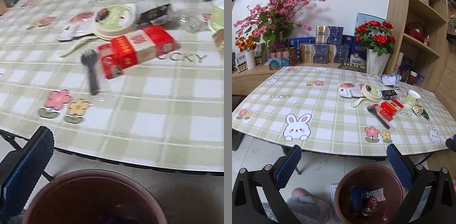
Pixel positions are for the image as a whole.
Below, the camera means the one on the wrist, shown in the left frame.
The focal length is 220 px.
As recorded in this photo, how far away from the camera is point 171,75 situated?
0.283m

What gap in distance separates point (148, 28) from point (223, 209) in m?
0.575

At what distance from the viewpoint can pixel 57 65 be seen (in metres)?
0.364

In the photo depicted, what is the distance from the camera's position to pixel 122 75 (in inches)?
12.04

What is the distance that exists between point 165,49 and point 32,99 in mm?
219

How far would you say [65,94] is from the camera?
312 mm

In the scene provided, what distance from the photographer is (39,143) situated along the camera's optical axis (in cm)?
9.8

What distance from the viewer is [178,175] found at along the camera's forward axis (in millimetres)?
680

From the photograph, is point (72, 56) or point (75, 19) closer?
point (72, 56)

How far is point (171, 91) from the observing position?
265 millimetres

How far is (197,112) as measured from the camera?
9.27 inches

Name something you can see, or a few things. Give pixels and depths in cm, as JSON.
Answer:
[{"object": "red carton", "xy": [138, 49], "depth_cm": 29.9}, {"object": "brown bin", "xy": [43, 223], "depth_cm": 38.6}, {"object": "tabletop", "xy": [176, 103], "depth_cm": 25.2}]

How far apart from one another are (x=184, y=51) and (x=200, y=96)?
0.095 metres

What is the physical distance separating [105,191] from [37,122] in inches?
8.66

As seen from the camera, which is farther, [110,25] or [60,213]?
[60,213]

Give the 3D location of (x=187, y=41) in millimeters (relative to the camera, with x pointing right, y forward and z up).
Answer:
(122, 321, 112)

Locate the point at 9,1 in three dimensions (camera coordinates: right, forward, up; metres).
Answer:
(-0.496, 0.827, 0.477)

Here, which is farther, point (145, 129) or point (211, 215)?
point (211, 215)
